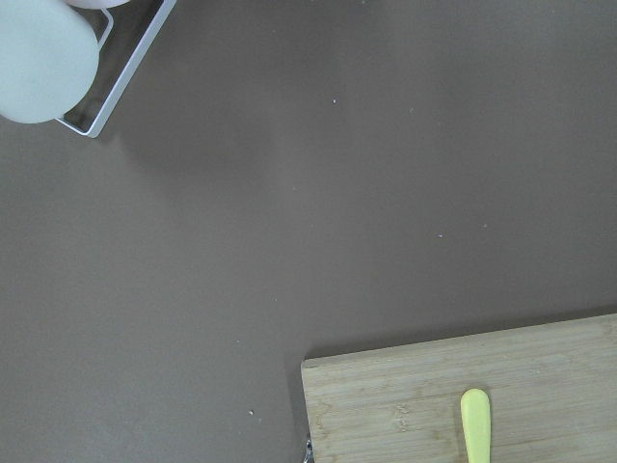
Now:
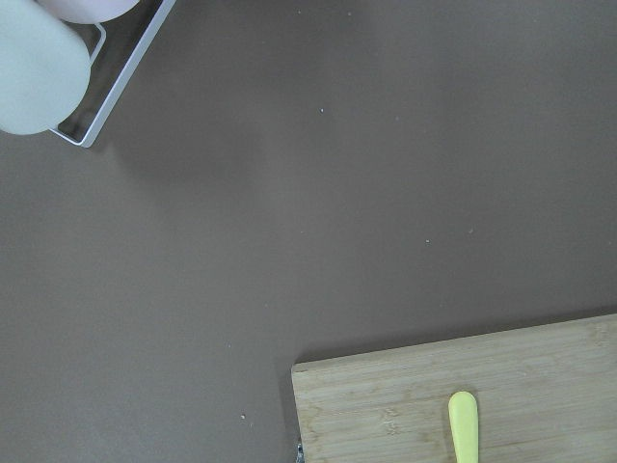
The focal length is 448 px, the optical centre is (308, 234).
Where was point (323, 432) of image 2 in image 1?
[333, 429]
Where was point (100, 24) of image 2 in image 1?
[107, 10]
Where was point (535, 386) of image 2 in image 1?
[549, 384]
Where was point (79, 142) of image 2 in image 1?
[85, 132]
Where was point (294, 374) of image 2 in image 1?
[304, 370]
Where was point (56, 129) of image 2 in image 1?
[62, 119]
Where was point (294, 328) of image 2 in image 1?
[304, 323]
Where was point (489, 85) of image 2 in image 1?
[505, 76]
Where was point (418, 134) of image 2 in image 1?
[433, 126]
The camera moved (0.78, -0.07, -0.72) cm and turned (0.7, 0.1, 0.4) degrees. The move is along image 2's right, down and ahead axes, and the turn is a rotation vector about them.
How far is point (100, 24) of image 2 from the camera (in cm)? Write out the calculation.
Match in image 1: (107, 10)
Lens distortion: small
Corrected for the turn = (107, 10) rotated by (-0.7, -0.1, -0.4) degrees = (106, 18)
Shift in x = 106 − 100 = 6 px, too small to triangulate
Depth by eye ≈ 35.4 cm
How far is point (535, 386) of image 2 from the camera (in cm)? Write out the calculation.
Match in image 1: (549, 384)
Lens distortion: small
Corrected for the turn = (549, 384) rotated by (-0.7, -0.1, -0.4) degrees = (550, 388)
Shift in x = 550 − 535 = 15 px
Pixels from centre = 550 − 308 = 242 px
Depth = (focal length × move right − pixels from centre × move ahead) / shift = (448 × 0.78 − 242 × (-0.72)) / 15 = (349.44 − (-174.24)) / 15 = 523.68 / 15 = 34.9 cm
